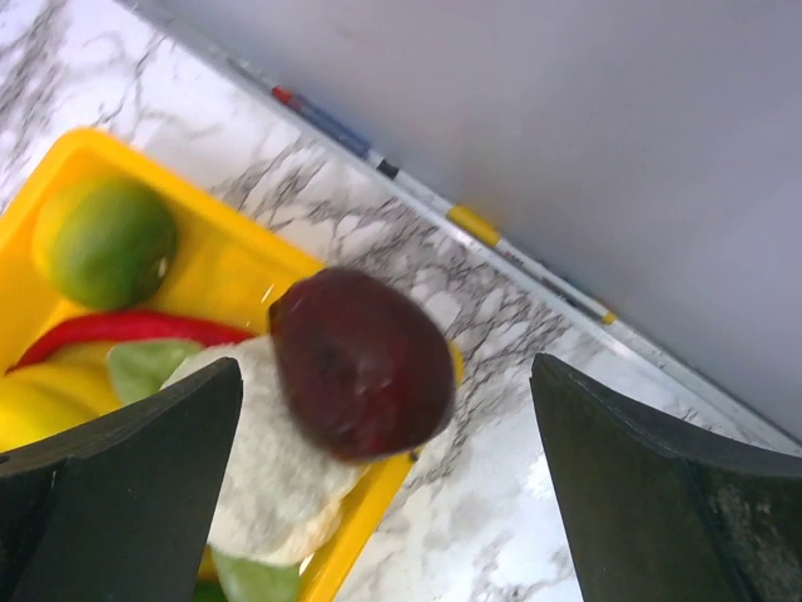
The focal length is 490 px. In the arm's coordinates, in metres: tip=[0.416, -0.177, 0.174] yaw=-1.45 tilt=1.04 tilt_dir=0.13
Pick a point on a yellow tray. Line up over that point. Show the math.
Yellow tray: pixel (232, 269)
Where the gripper would land: (390, 371)
Gap right in the picture ≈ -0.104 m
Gap up in the picture ≈ 0.068 m
Picture right, in the arm's axes = (cos(yaw), sin(yaw)) = (cos(-1.45), sin(-1.45)) = (0.121, -0.993)
Picture up, in the arm's axes = (-sin(yaw), cos(yaw)) = (0.993, 0.121)
Move = gap right × picture right + gap up × picture up = -0.104 × (0.121, -0.993) + 0.068 × (0.993, 0.121) = (0.055, 0.111) m
Goal = tip + move = (0.416, -0.177) + (0.055, 0.111) = (0.471, -0.066) m
Length of the move = √(0.055² + 0.111²) = 0.124 m
Already lined up (within 0.02 m)? 0.124 ≥ 0.02, so no
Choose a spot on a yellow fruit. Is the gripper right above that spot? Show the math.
Yellow fruit: pixel (104, 235)
Where the gripper would land: (390, 371)
Gap right in the picture ≈ -0.145 m
Gap up in the picture ≈ 0.071 m
Picture right, in the arm's axes = (cos(yaw), sin(yaw)) = (cos(-1.45), sin(-1.45)) = (0.121, -0.993)
Picture up, in the arm's axes = (-sin(yaw), cos(yaw)) = (0.993, 0.121)
Move = gap right × picture right + gap up × picture up = -0.145 × (0.121, -0.993) + 0.071 × (0.993, 0.121) = (0.053, 0.153) m
Goal = tip + move = (0.416, -0.177) + (0.053, 0.153) = (0.469, -0.024) m
Length of the move = √(0.053² + 0.153²) = 0.162 m
Lined up (within 0.02 m)? 0.162 ≥ 0.02, so no
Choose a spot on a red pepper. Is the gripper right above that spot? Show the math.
Red pepper: pixel (118, 326)
Where the gripper would land: (390, 371)
Gap right in the picture ≈ -0.159 m
Gap up in the picture ≈ 0.029 m
Picture right, in the arm's axes = (cos(yaw), sin(yaw)) = (cos(-1.45), sin(-1.45)) = (0.121, -0.993)
Picture up, in the arm's axes = (-sin(yaw), cos(yaw)) = (0.993, 0.121)
Move = gap right × picture right + gap up × picture up = -0.159 × (0.121, -0.993) + 0.029 × (0.993, 0.121) = (0.010, 0.161) m
Goal = tip + move = (0.416, -0.177) + (0.010, 0.161) = (0.426, -0.016) m
Length of the move = √(0.010² + 0.161²) = 0.161 m
Lined up (within 0.02 m)? 0.161 ≥ 0.02, so no
